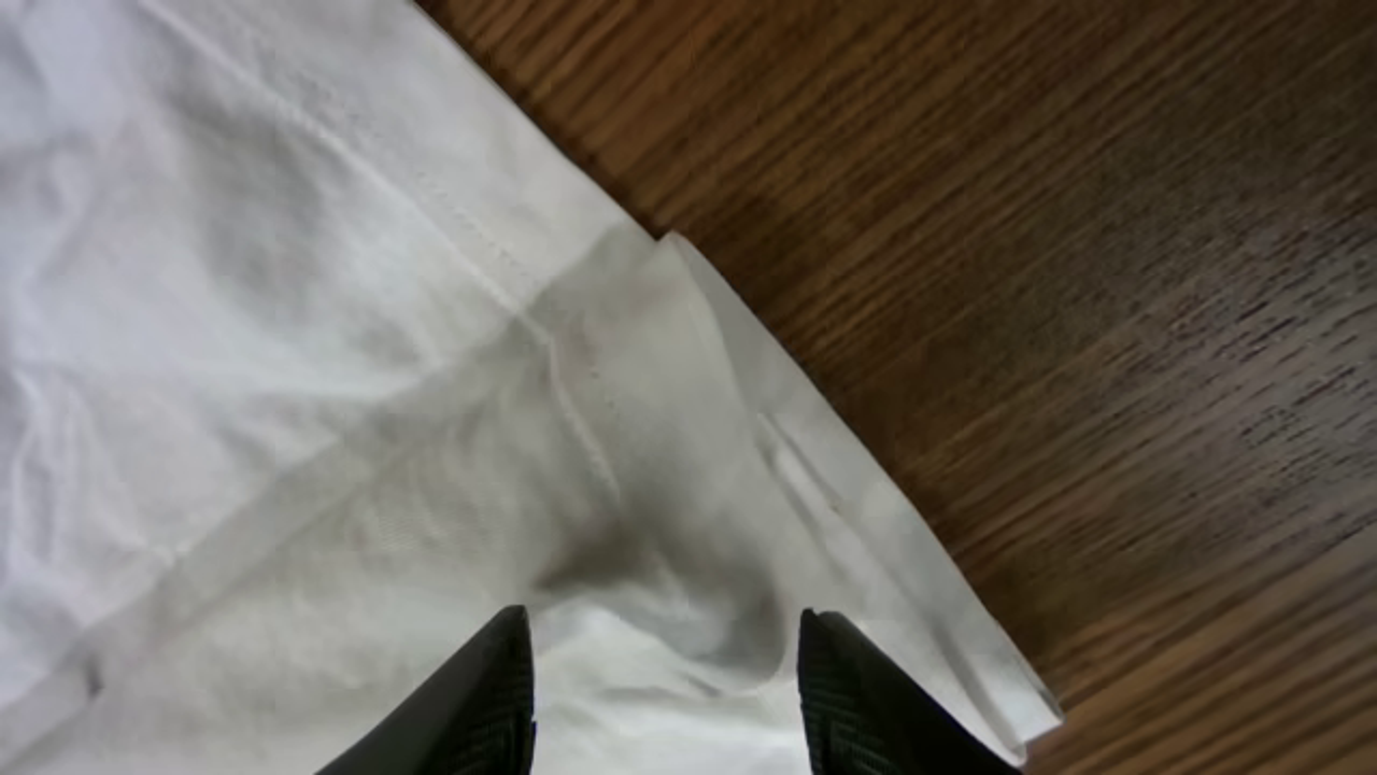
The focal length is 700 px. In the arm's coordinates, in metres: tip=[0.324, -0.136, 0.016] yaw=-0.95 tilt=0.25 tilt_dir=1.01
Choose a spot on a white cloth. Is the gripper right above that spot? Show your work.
White cloth: at (399, 405)
Where the gripper would land: (696, 557)
Error right in the image ≈ -0.054 m
Error up in the image ≈ 0.025 m
Image right, in the arm's axes = (cos(yaw), sin(yaw)) = (cos(-0.95), sin(-0.95)) = (0.582, -0.813)
Image up, in the arm's axes = (-sin(yaw), cos(yaw)) = (0.813, 0.582)
Move = error right * image right + error up * image up = -0.054 * (0.582, -0.813) + 0.025 * (0.813, 0.582) = (-0.011, 0.058) m
Target = tip + move = (0.324, -0.136) + (-0.011, 0.058) = (0.313, -0.078) m
Length of the move = sqrt((-0.011)^2 + 0.058^2) = 0.059 m
Lined up (within 0.02 m)? 0.059 >= 0.02, so no
